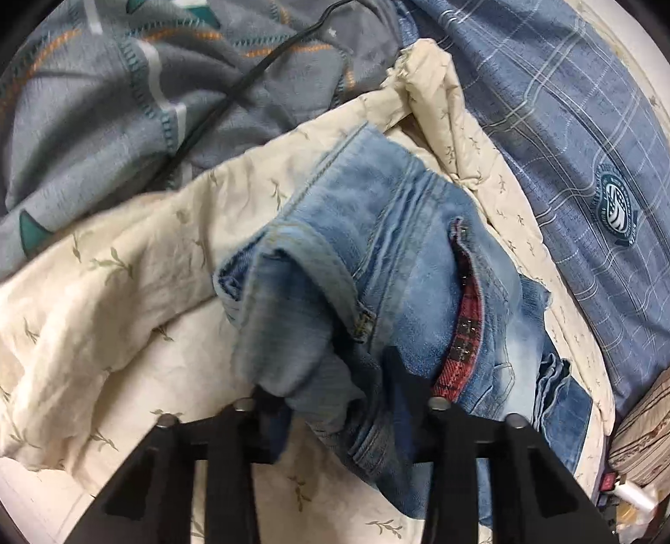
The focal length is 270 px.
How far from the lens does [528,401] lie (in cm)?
17.2

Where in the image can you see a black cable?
(252,74)

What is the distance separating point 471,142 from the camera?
0.29 m

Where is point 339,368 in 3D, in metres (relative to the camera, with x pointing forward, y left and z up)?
(0.096, -0.002, -0.037)

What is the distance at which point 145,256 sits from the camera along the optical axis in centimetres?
8.0

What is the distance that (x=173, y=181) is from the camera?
4.49 inches

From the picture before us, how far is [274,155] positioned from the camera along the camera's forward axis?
0.16 meters

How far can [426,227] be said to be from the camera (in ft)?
0.46

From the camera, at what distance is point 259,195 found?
150 mm

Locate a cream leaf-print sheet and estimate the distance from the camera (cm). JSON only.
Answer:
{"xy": [122, 291], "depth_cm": 7.3}

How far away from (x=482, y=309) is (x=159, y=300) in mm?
161

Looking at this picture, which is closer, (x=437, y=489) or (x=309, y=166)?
(x=437, y=489)

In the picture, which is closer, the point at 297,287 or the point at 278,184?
the point at 297,287

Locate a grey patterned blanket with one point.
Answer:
[100,95]

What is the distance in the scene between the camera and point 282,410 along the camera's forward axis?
0.08 metres

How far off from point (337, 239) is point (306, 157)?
0.08 m

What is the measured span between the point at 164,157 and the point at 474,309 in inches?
7.03

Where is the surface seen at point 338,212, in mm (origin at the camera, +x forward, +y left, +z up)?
(121, -1, 27)

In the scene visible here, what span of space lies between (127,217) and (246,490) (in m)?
0.11

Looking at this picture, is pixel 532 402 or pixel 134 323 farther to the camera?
pixel 532 402
